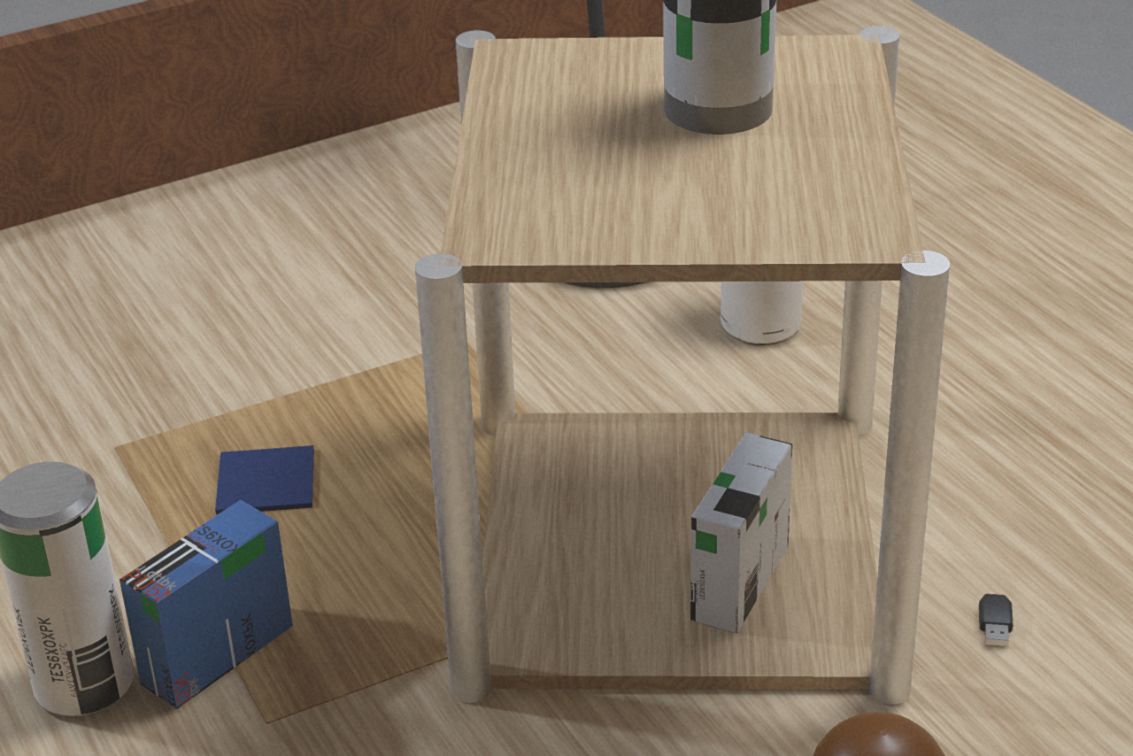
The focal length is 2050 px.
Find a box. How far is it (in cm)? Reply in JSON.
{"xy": [740, 532], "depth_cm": 105.4}
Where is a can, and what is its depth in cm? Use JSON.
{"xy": [63, 589], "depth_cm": 101.9}
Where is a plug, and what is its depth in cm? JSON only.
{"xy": [996, 619], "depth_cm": 110.2}
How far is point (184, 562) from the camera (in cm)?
105.4
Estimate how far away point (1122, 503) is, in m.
1.192
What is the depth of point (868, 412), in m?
1.244
